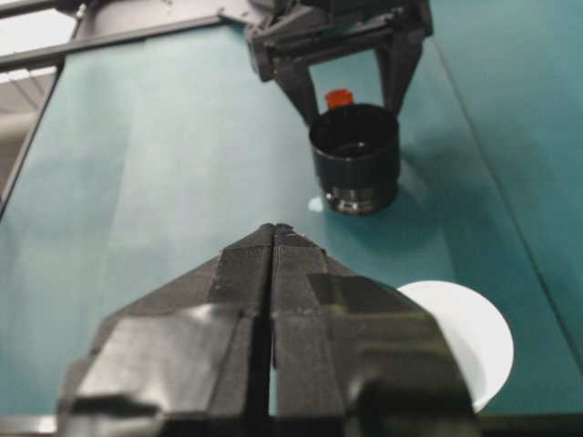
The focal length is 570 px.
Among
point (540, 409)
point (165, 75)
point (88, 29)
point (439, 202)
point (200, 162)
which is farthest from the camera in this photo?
point (88, 29)

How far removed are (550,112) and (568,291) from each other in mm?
210

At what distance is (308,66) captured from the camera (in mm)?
428

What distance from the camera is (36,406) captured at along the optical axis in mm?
394

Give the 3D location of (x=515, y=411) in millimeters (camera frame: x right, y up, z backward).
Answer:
(127, -100, -340)

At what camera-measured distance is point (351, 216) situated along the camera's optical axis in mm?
471

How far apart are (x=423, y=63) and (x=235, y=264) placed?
576 mm

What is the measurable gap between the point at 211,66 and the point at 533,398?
1.706 feet

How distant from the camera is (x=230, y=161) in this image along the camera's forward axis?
1.794 feet

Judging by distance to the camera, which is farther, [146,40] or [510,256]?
[146,40]

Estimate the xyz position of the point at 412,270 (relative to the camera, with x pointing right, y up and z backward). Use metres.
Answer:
(0.081, -0.019, -0.423)

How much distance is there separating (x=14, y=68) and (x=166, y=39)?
0.696 feet

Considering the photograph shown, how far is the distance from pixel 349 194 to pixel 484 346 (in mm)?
175

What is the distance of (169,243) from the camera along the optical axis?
0.483 m

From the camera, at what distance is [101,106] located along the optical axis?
0.655 meters

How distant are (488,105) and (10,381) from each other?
1.561 ft

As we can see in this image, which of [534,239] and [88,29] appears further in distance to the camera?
[88,29]

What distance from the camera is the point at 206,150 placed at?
1.853ft

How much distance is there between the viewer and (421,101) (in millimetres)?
566

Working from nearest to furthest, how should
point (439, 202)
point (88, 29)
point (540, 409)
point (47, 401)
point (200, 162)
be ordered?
1. point (540, 409)
2. point (47, 401)
3. point (439, 202)
4. point (200, 162)
5. point (88, 29)

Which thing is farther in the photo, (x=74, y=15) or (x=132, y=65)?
(x=74, y=15)

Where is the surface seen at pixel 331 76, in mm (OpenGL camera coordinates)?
(31, 185, -623)

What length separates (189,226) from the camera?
494 millimetres
